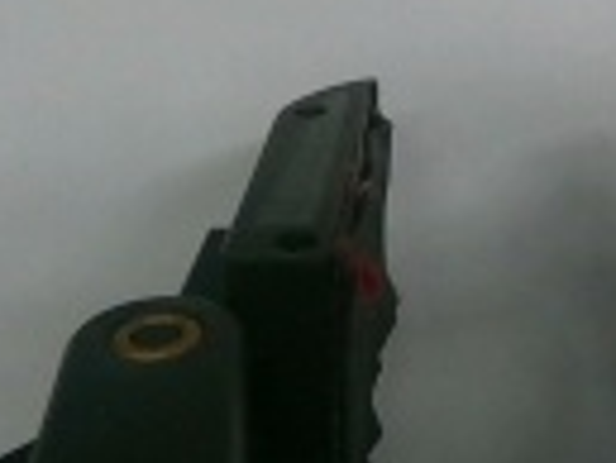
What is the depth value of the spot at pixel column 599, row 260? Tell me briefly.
About 110 mm.
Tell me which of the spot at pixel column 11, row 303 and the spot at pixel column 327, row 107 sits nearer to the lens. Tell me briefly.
I'd say the spot at pixel column 327, row 107.
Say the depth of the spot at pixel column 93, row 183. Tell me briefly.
122 mm from the camera.
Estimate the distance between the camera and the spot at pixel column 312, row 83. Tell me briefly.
124 mm from the camera.
